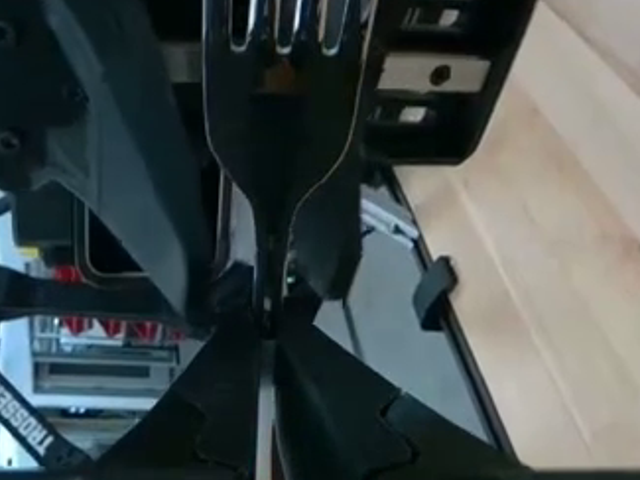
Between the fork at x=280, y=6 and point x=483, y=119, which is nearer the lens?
the fork at x=280, y=6

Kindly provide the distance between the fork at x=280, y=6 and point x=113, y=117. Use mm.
31 mm

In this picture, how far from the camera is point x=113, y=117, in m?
0.096 m

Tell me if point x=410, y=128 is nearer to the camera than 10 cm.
no

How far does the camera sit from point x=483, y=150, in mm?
455 mm

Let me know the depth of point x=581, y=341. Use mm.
359 mm

